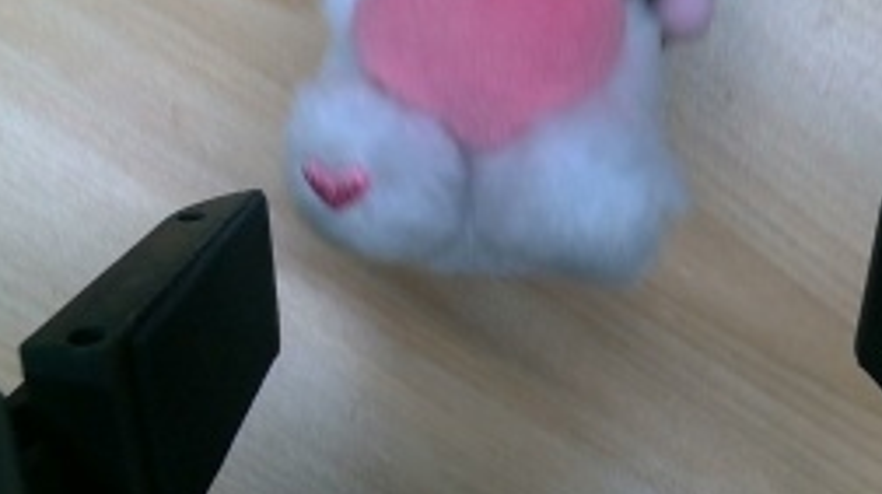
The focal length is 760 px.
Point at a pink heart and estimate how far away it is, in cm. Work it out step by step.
Position in the image: (488, 33)
Edges: (360, 34), (618, 57)
Size in pixels = sqrt((618 - 360)^2 + (57 - 34)^2) = 259 px
True size ≈ 3.0 cm
Distance from the camera = focal length * true size / size in pixels = 760 * 3.0 / 259 = 8.8 cm
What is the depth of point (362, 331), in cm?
13.9
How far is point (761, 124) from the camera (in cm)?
13.9
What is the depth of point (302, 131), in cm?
8.9
